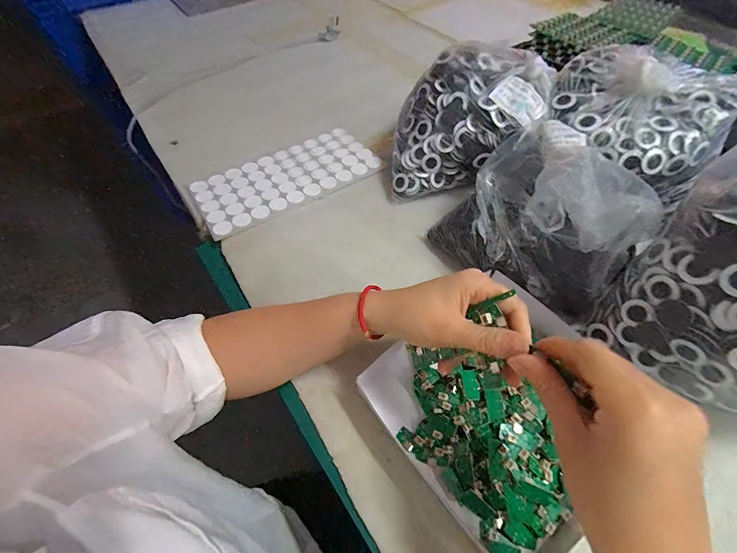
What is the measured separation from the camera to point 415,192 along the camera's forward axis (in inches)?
20.38

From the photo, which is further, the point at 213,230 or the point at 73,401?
the point at 213,230

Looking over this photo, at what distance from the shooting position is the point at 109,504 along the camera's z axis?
0.689 feet

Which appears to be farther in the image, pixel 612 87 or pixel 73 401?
pixel 612 87

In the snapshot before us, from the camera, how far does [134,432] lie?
0.859 feet

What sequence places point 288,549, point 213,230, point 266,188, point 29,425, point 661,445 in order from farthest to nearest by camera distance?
point 266,188 → point 213,230 → point 288,549 → point 29,425 → point 661,445

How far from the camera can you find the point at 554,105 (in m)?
0.44

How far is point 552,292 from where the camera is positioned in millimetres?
399

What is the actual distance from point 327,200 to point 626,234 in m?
0.38

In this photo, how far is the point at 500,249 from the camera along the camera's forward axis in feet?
1.38

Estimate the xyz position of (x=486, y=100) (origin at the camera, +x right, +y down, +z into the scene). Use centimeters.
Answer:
(15.0, -22.3, 44.1)

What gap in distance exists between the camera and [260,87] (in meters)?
0.76

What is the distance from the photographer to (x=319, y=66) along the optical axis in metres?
0.77

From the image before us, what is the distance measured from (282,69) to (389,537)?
2.727ft

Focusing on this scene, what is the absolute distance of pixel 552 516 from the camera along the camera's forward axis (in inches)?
11.60

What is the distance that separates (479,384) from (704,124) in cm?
37.2

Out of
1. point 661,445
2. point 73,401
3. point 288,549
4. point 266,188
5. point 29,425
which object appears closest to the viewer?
point 661,445

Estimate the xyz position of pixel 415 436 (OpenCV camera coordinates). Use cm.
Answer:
(4.7, 15.8, 34.3)

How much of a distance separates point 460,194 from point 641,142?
0.711 ft

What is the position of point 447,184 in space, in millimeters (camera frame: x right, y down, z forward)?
(118, -137, 518)

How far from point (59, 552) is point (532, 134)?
54.2cm

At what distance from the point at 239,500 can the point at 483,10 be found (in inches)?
44.83

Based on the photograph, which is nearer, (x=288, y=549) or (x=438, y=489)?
(x=438, y=489)
